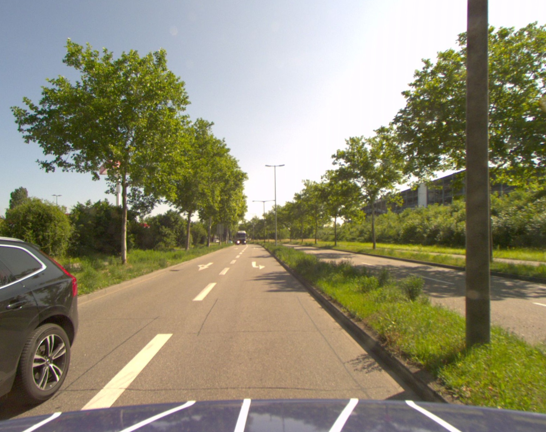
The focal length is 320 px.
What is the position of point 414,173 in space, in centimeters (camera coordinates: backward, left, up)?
(-2037, -853, 253)

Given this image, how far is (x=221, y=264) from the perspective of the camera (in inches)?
796

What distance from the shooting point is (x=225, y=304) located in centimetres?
785

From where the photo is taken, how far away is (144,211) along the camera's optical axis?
30.1 metres

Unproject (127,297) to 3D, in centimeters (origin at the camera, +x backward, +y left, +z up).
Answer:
(-918, 448, -248)

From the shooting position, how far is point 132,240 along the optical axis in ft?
110

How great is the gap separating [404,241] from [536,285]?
38.3m

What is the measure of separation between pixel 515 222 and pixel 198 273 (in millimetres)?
28213

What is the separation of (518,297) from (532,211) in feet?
87.1

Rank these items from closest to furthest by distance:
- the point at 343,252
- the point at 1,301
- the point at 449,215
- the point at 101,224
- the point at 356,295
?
1. the point at 1,301
2. the point at 356,295
3. the point at 101,224
4. the point at 343,252
5. the point at 449,215

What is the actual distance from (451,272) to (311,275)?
27.9 feet

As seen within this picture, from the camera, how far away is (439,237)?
3912 centimetres

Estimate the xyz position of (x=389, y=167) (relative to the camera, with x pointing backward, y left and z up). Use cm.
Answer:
(-3050, -1046, 435)

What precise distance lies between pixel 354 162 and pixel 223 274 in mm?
21802

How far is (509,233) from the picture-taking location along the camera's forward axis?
1132 inches

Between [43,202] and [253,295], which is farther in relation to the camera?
[43,202]

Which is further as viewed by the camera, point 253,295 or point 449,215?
point 449,215

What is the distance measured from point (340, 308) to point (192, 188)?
21354 millimetres

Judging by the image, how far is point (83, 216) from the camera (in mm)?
23902

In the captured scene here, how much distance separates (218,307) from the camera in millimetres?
7531

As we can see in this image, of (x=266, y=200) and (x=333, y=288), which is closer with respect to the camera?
(x=333, y=288)

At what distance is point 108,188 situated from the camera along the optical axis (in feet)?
52.0

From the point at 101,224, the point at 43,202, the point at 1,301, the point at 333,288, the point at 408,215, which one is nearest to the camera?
the point at 1,301
